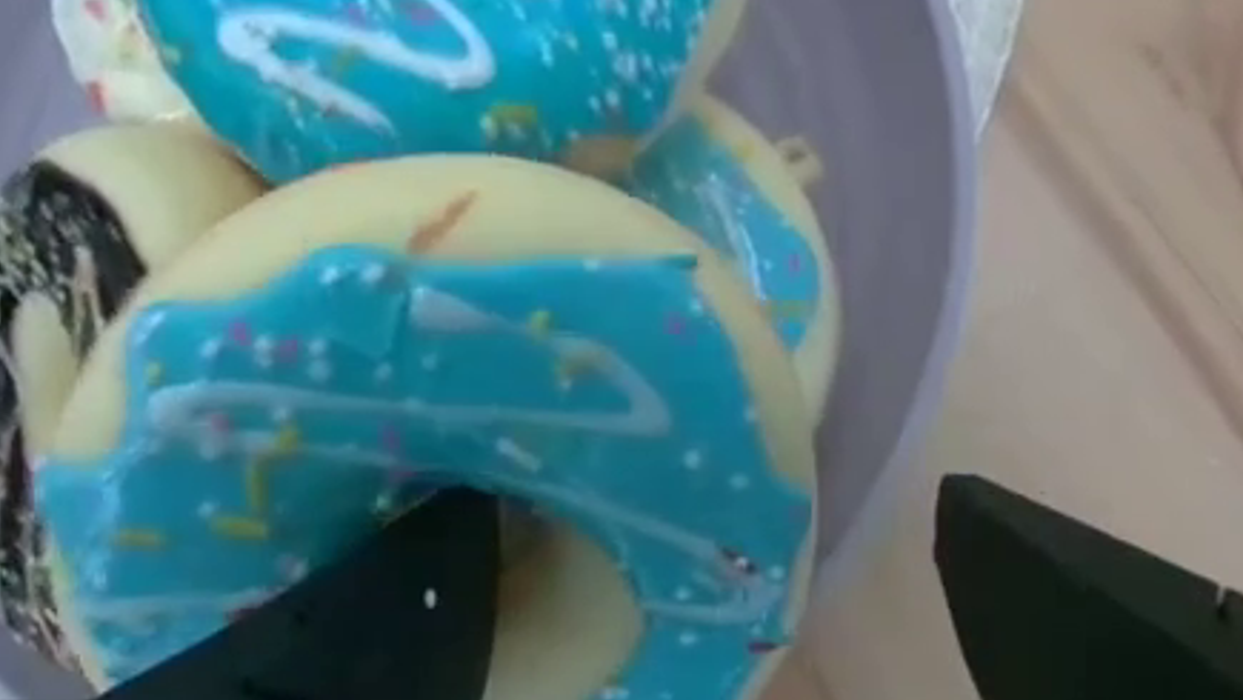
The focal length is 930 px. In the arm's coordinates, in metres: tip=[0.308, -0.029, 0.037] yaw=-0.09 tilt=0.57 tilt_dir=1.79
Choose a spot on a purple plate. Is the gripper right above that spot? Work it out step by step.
Purple plate: at (841, 75)
Where the gripper would land: (720, 510)
Offset right in the image ≈ 0.018 m
Offset up in the image ≈ 0.070 m
Image right, in the arm's axes = (cos(yaw), sin(yaw)) = (cos(-0.09), sin(-0.09)) = (0.996, -0.090)
Image up, in the arm's axes = (-sin(yaw), cos(yaw)) = (0.090, 0.996)
Move = offset right * image right + offset up * image up = 0.018 * (0.996, -0.090) + 0.070 * (0.090, 0.996) = (0.024, 0.068) m
Goal = tip + move = (0.308, -0.029) + (0.024, 0.068) = (0.332, 0.039) m
Distance to move = sqrt(0.024^2 + 0.068^2) = 0.072 m
Lined up (within 0.02 m)? 0.072 >= 0.02, so no
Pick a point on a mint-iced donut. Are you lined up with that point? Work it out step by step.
Mint-iced donut: at (447, 318)
Where the gripper would land: (720, 510)
Offset right in the image ≈ -0.020 m
Offset up in the image ≈ 0.016 m
Image right, in the arm's axes = (cos(yaw), sin(yaw)) = (cos(-0.09), sin(-0.09)) = (0.996, -0.090)
Image up, in the arm's axes = (-sin(yaw), cos(yaw)) = (0.090, 0.996)
Move = offset right * image right + offset up * image up = -0.020 * (0.996, -0.090) + 0.016 * (0.090, 0.996) = (-0.018, 0.018) m
Goal = tip + move = (0.308, -0.029) + (-0.018, 0.018) = (0.290, -0.011) m
Distance to move = sqrt((-0.018)^2 + 0.018^2) = 0.025 m
Lined up (within 0.02 m)? 0.025 >= 0.02, so no
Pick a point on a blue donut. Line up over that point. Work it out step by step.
Blue donut: at (504, 47)
Where the gripper would land: (720, 510)
Offset right in the image ≈ -0.022 m
Offset up in the image ≈ 0.051 m
Image right, in the arm's axes = (cos(yaw), sin(yaw)) = (cos(-0.09), sin(-0.09)) = (0.996, -0.090)
Image up, in the arm's axes = (-sin(yaw), cos(yaw)) = (0.090, 0.996)
Move = offset right * image right + offset up * image up = -0.022 * (0.996, -0.090) + 0.051 * (0.090, 0.996) = (-0.017, 0.053) m
Goal = tip + move = (0.308, -0.029) + (-0.017, 0.053) = (0.291, 0.024) m
Distance to move = sqrt((-0.017)^2 + 0.053^2) = 0.056 m
Lined up before moving (within 0.02 m)? 0.056 >= 0.02, so no
